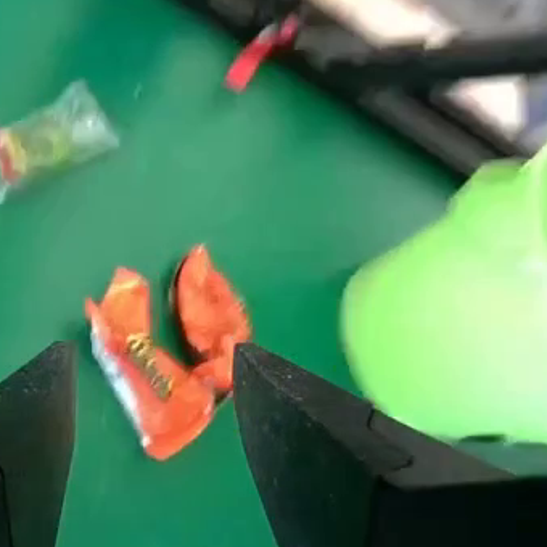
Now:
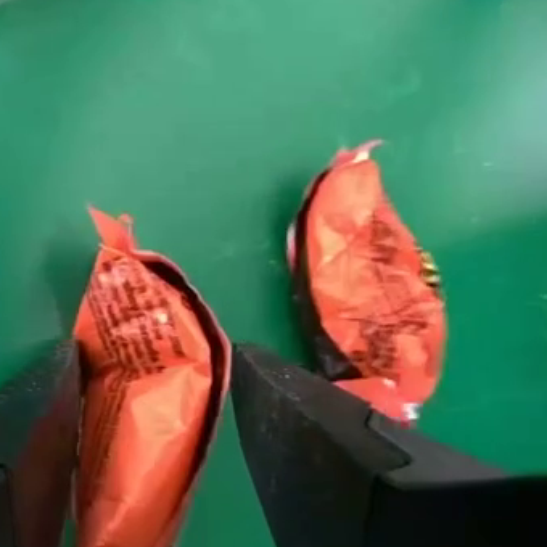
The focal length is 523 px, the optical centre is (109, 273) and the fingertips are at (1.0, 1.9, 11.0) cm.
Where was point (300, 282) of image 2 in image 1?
[176, 316]
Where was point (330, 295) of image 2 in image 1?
[190, 322]
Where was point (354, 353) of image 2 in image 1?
[204, 349]
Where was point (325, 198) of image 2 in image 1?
[186, 272]
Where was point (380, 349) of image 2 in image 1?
[216, 346]
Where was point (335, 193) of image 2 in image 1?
[190, 269]
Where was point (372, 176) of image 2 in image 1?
[205, 259]
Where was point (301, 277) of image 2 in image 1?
[176, 313]
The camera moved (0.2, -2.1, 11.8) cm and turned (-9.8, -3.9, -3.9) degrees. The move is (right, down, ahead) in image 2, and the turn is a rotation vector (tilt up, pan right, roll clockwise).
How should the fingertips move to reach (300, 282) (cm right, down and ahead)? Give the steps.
Same point in image 1: (176, 316)
Lens distortion: small
Without the rotation = (176, 316) rotated by (9.8, 3.9, 3.9) degrees = (213, 232)
Parallax in x = 213 - 300 = -87 px
Pixels from centre = 213 - 109 = 104 px
Depth = (focal length × move right - pixels from centre × move ahead) / parallax = (523 × 0.2 - 104 × 11.8) / (-87) = (104.6 - 1227.2) / (-87) = -1122.6 / (-87) = 12.9 cm
Right of the camera = (x - centre x) × depth / focal length = (300 - 109) × 12.9 / 523 = 4.7 cm
Down from the camera = (y - centre y) × depth / focal length = (282 - 273) × 12.9 / 523 = 0.2 cm
Offset = (right, down, depth) - fingertips = (4.7, 0.2, 12.9) - (1.0, 1.9, 11.0) = (3.7, -1.7, 1.9) cm
Between the fingers? no
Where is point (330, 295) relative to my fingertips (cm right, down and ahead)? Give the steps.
Same point in image 1: (190, 322)
Lens distortion: small
Without the rotation = (190, 322) rotated by (9.8, 3.9, 3.9) degrees = (226, 239)
Parallax in x = 226 - 330 = -104 px
Pixels from centre = 226 - 109 = 117 px
Depth = (focal length × move right - pixels from centre × move ahead) / parallax = (523 × 0.2 - 117 × 11.8) / (-104) = (104.6 - 1380.6) / (-104) = -1276 / (-104) = 12.3 cm
Right of the camera = (x - centre x) × depth / focal length = (330 - 109) × 12.3 / 523 = 5.2 cm
Down from the camera = (y - centre y) × depth / focal length = (295 - 273) × 12.3 / 523 = 0.5 cm
Offset = (right, down, depth) - fingertips = (5.2, 0.5, 12.3) - (1.0, 1.9, 11.0) = (4.2, -1.4, 1.3) cm
Between the fingers? no
